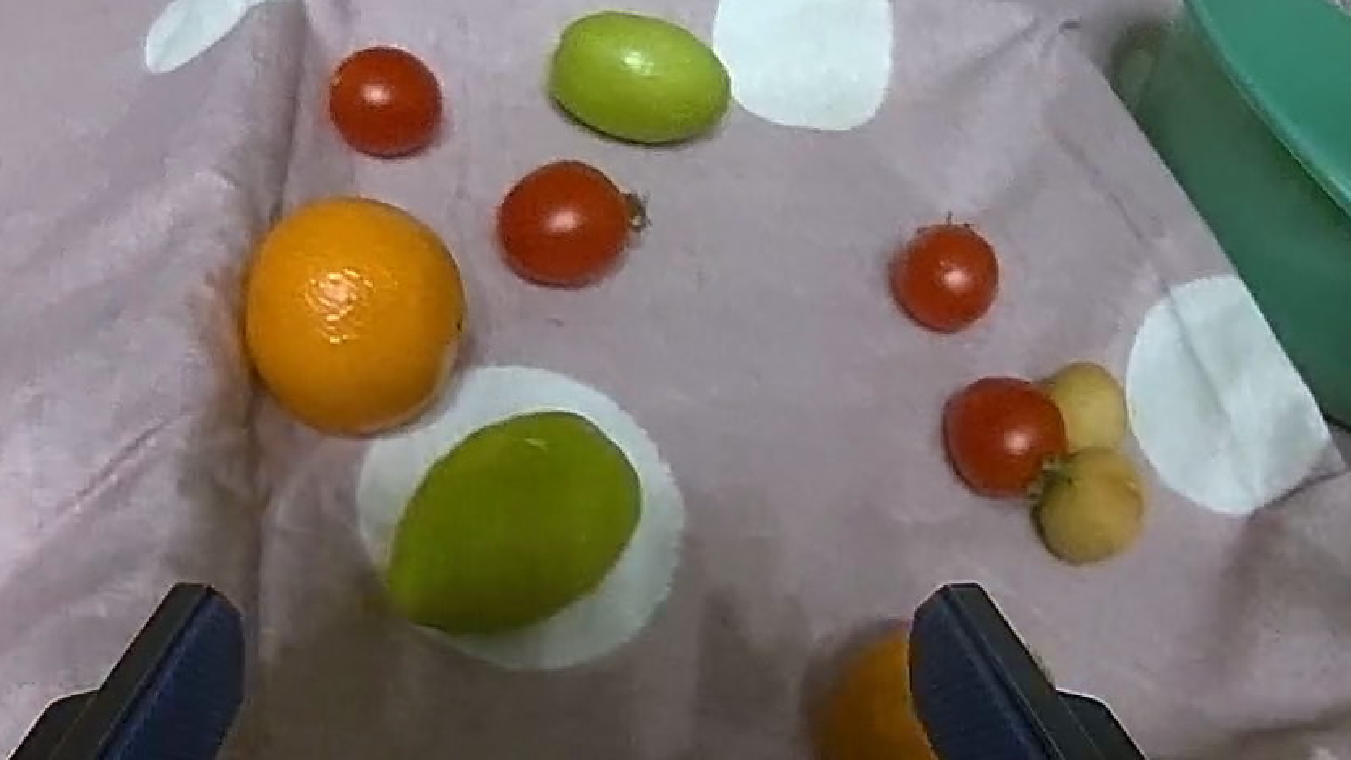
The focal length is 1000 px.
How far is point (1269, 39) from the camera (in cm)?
34.2
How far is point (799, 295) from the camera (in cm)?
25.7
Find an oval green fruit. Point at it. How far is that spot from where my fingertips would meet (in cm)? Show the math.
Where the fingertips would meet: pixel (580, 584), depth: about 13.1 cm
Oval green fruit: pixel (530, 508), depth: about 16.7 cm
Forward = object depth - fingertip depth = 16.7 - 13.1 = 3.6 cm
Right of the fingertips: about -0.8 cm
Down from the fingertips: about -0.4 cm
Straight-line distance = sqrt(forward^2 + right^2 + down^2) = sqrt(3.6^2 + (-0.8)^2 + (-0.4)^2) = 3.7 cm
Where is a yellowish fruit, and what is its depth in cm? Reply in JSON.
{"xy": [1089, 508], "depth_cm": 20.3}
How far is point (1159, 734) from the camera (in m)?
0.183
